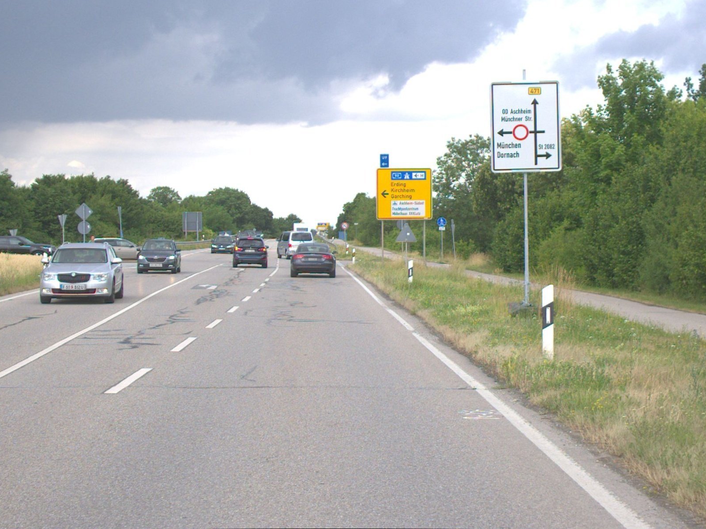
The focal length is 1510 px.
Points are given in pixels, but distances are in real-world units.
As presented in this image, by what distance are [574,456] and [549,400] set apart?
126 inches

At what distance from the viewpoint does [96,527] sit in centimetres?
798

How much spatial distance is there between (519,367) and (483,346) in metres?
4.62

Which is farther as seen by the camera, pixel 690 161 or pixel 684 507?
pixel 690 161

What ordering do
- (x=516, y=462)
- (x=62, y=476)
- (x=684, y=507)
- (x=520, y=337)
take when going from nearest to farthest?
(x=684, y=507), (x=62, y=476), (x=516, y=462), (x=520, y=337)

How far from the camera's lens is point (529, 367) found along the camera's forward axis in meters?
16.0

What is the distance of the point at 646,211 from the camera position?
46.9 meters

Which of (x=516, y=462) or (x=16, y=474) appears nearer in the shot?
(x=16, y=474)

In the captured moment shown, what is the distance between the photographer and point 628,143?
181 feet

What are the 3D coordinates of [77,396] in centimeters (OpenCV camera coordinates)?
(-263, 126, 1442)

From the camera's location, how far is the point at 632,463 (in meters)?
10.2

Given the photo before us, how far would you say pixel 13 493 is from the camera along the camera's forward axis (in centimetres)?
895

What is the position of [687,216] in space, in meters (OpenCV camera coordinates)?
(9.68, -1.39, 43.95)

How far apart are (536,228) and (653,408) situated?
57.4 meters

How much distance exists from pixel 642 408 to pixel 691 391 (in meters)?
1.50

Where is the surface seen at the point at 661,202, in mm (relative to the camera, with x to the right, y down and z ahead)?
(9399, -1894, 46286)

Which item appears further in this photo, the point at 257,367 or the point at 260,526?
the point at 257,367

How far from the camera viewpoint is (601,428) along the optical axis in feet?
38.7

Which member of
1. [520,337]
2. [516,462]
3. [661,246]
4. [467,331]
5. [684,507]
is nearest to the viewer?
[684,507]

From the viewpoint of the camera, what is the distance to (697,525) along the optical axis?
26.6 ft

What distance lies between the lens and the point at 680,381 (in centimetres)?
1492

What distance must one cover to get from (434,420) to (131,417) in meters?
2.56

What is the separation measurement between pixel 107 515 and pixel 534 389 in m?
7.30
